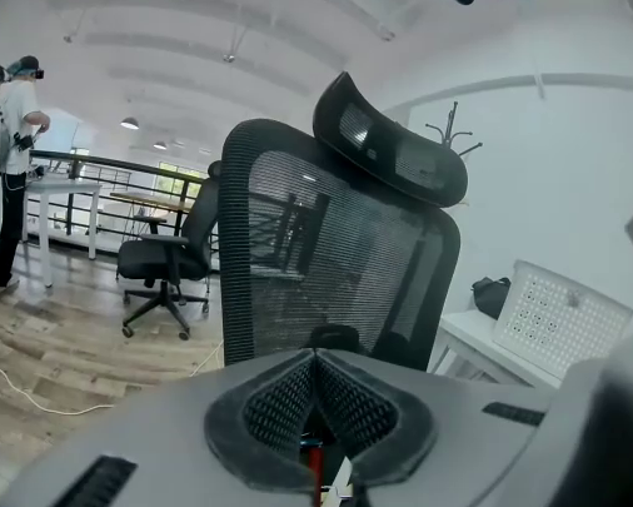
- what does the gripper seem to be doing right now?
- facing the back of an office chair
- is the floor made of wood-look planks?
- yes, it looks like it
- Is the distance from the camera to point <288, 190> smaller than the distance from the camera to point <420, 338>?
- yes
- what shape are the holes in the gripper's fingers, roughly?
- small diamonds
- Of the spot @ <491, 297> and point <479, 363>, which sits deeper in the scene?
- I think the spot @ <491, 297>.
